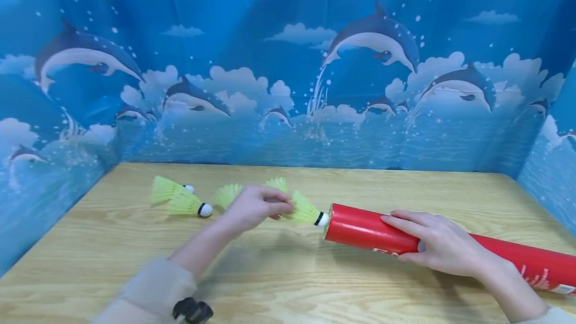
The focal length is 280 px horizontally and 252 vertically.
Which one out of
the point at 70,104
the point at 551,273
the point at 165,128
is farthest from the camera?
the point at 165,128

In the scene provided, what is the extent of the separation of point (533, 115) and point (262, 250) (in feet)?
2.229

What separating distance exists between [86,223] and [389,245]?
0.548m

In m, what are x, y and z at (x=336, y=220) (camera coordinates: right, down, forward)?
(0.074, 0.099, 0.438)

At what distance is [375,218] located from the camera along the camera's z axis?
43.4 cm

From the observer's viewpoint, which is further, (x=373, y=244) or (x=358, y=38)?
(x=358, y=38)

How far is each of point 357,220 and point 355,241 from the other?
0.114ft

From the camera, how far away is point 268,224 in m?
0.562

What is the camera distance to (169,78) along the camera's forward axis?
1.926ft

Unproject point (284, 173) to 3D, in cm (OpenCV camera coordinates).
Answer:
(-0.9, 3.1, 70.9)

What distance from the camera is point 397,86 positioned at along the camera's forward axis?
0.580 m

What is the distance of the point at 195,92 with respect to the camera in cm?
58.3

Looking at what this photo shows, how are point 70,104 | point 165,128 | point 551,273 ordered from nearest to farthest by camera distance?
point 551,273
point 70,104
point 165,128

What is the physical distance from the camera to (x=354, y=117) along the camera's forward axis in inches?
24.40

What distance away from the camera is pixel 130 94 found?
639 millimetres

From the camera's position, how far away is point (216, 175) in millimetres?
698

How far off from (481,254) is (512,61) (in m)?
0.439

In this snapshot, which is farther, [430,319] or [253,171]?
[253,171]

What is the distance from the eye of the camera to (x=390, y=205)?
0.594 meters

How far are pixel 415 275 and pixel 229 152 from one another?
1.631 feet

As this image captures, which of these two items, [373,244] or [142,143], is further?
[142,143]

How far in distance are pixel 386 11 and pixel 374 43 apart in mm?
60

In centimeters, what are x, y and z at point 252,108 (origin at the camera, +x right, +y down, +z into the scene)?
(-7.9, -13.2, 64.0)
